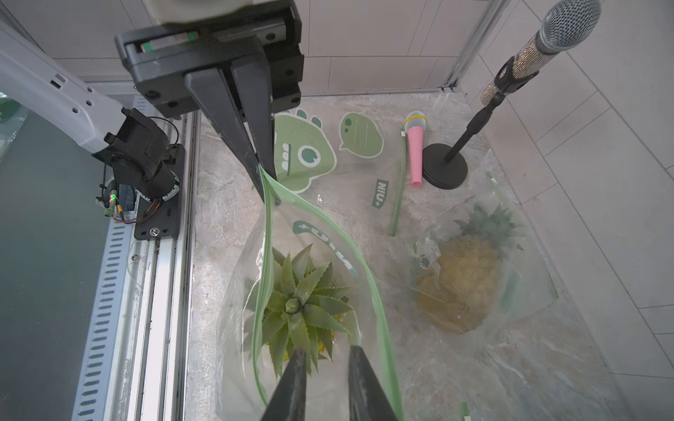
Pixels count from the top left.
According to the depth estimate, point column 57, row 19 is 48.1 centimetres from the camera.
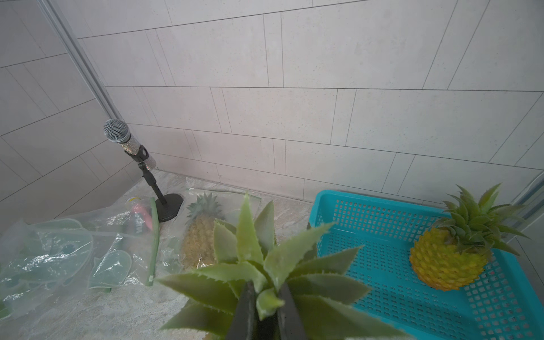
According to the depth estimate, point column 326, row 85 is 41.3 centimetres from the camera.
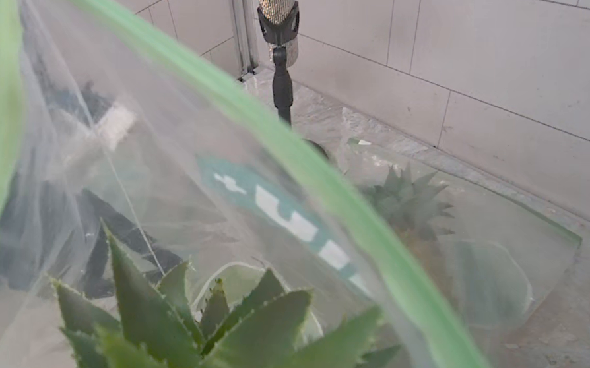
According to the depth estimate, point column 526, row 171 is 62.4 centimetres from the camera.
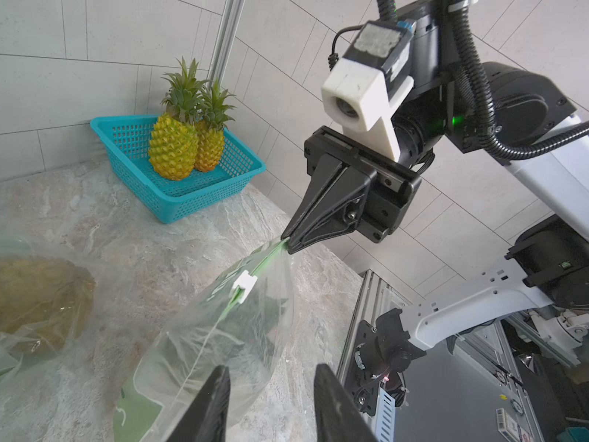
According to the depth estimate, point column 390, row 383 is 52.5 centimetres from the camera.
